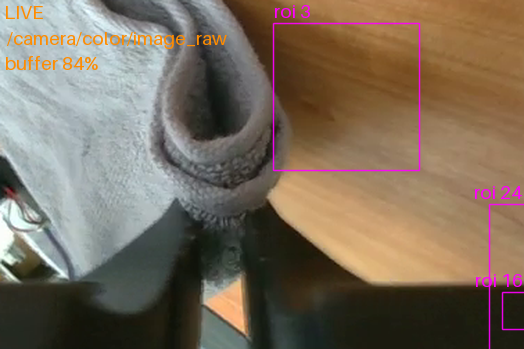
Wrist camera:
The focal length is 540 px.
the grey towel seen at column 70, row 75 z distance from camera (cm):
17.2
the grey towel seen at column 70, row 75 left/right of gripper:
left
